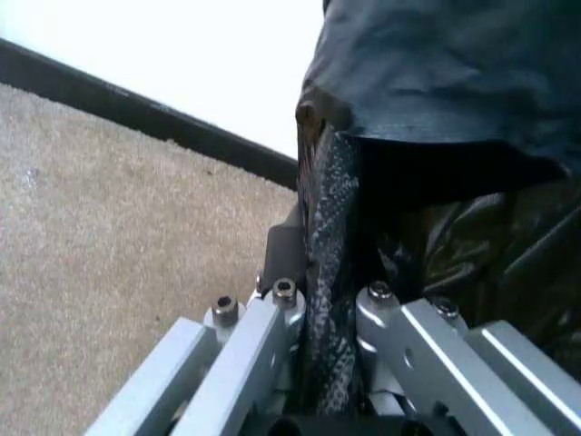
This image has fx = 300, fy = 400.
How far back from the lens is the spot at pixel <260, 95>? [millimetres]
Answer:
approx. 474 millimetres
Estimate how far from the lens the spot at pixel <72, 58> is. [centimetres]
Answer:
approx. 42.8 centimetres
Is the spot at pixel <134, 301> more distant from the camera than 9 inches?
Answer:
yes
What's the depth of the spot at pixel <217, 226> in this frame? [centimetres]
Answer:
approx. 47.4 centimetres
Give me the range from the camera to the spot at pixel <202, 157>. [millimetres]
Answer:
approx. 526 millimetres
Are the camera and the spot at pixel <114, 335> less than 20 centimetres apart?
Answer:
no
